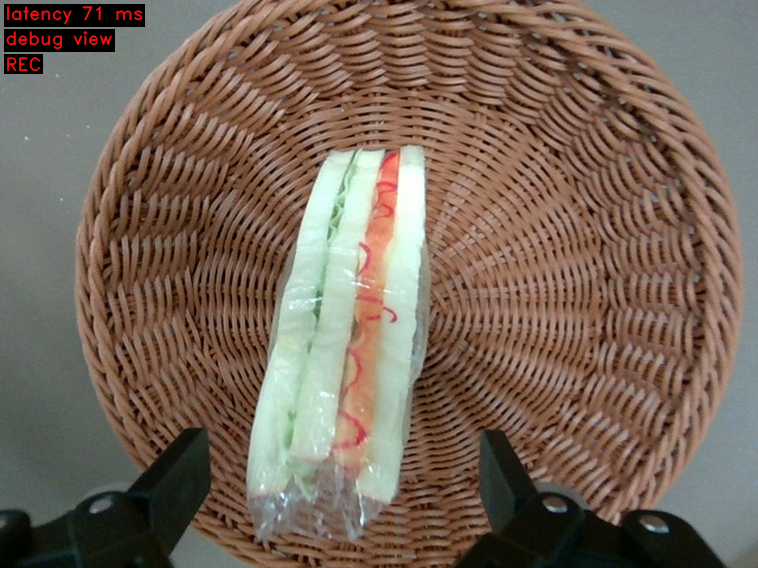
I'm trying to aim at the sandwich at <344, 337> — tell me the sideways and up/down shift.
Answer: 0.0cm to the left and 3.7cm up
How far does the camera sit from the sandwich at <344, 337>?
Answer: 15.7cm
